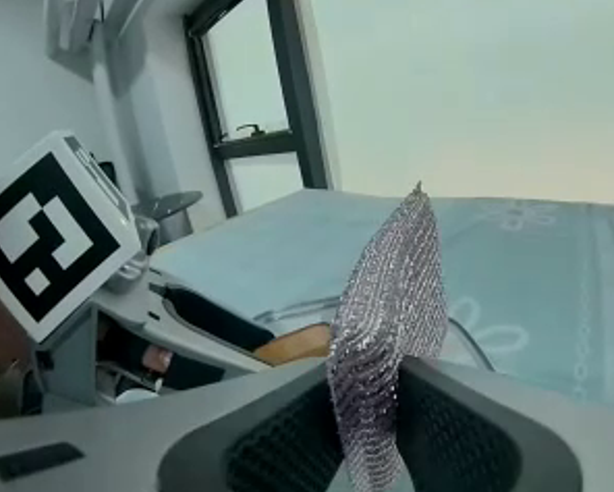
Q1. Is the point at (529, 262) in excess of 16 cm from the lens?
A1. Yes.

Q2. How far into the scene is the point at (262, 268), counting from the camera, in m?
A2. 0.551 m.

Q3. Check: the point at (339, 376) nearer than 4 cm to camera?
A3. No.

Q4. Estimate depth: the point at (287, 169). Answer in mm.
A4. 1595 mm.

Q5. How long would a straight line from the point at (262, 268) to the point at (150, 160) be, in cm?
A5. 215.5 cm.

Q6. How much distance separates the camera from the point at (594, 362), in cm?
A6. 19.0 cm.

